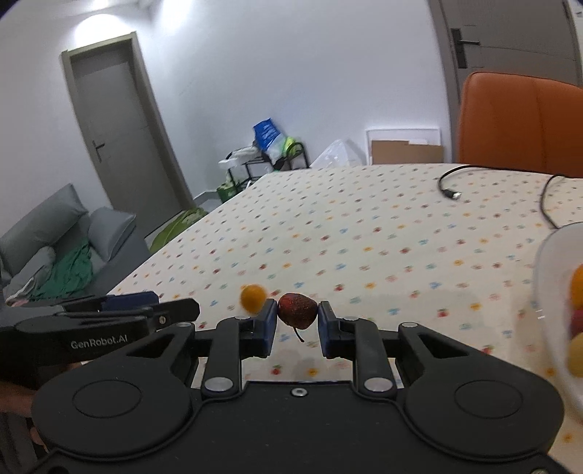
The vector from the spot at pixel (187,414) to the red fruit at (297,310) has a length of 9.1 cm.
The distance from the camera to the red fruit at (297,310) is 13.2 cm.
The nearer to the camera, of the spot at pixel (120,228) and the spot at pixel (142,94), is the spot at pixel (120,228).
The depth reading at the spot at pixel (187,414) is 4.4 cm.
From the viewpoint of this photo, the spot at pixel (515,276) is 17.1 cm away.
